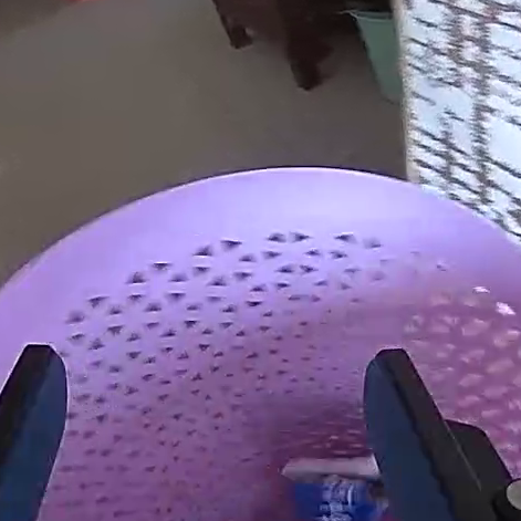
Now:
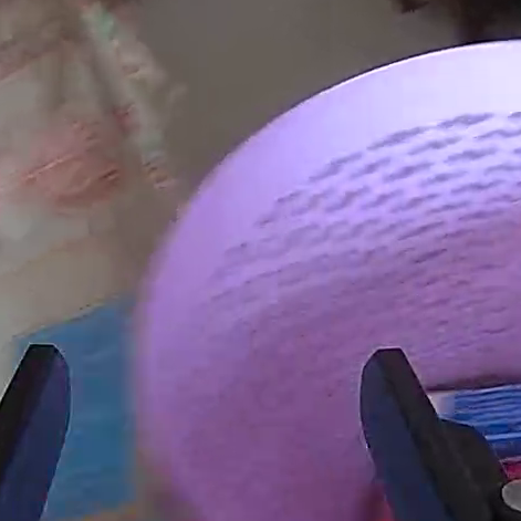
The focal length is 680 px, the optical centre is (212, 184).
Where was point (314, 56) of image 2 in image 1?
[151, 101]
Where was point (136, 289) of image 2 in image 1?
out of view
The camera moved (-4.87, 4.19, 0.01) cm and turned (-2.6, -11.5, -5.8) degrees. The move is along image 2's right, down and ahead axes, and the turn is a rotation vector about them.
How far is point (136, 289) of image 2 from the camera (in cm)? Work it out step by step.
In image 1: out of view, so can't triangulate
Depth by eye ~ 26.4 cm
